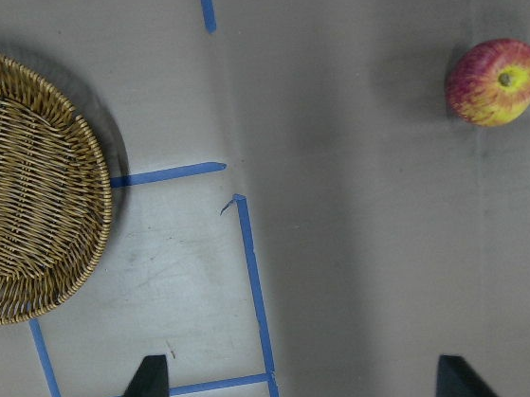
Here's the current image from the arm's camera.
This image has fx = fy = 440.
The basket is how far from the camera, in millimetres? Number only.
417
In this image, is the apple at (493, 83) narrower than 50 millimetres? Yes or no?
No
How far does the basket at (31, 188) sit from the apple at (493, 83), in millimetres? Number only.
418
